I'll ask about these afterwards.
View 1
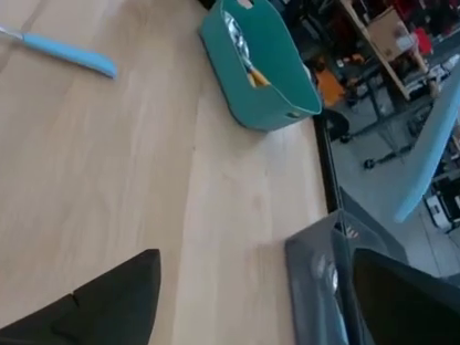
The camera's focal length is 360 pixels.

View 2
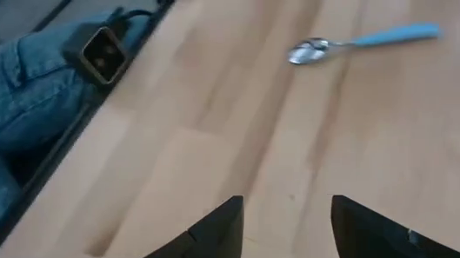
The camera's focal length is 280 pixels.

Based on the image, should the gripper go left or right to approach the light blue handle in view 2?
right

